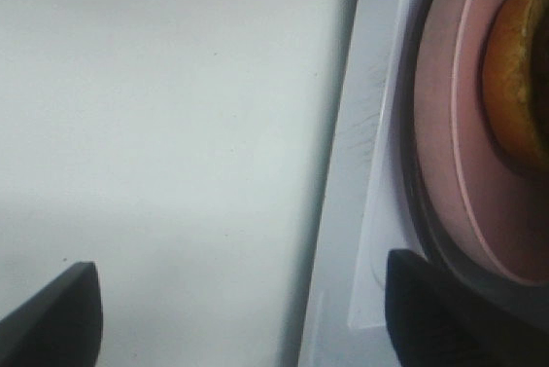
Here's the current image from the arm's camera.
Input: Determine how far the end effector tips are from the plate at (442, 141). Roughly is fine. Say it as you would aloud.
Output: one hundred forty-six millimetres
Input: Based on the wrist camera, what up or down move of the end effector aligns it with the burger at (522, 73)? Roughly is fine. Say it as you would aloud.
Output: up: twenty-four millimetres
Input: Left/right offset of the burger at (522, 73) with respect to the end effector? Roughly is fine. Say it as you would aloud.
Output: right: one hundred fifty millimetres
